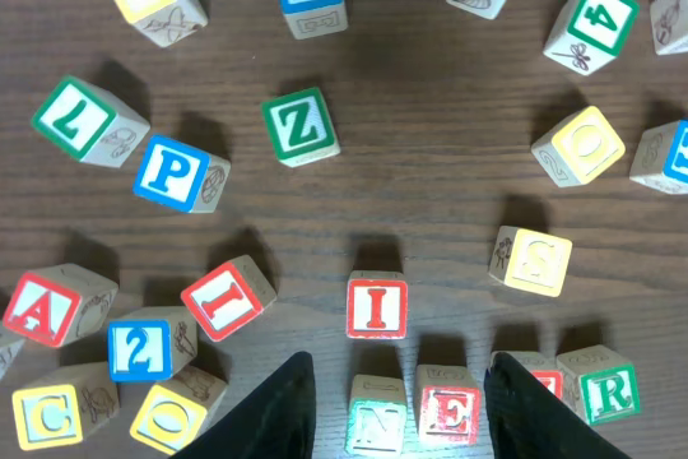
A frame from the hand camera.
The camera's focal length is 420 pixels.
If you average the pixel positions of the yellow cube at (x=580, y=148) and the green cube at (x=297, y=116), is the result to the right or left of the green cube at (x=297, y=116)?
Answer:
right
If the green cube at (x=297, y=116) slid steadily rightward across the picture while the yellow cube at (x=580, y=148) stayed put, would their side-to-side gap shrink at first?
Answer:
yes
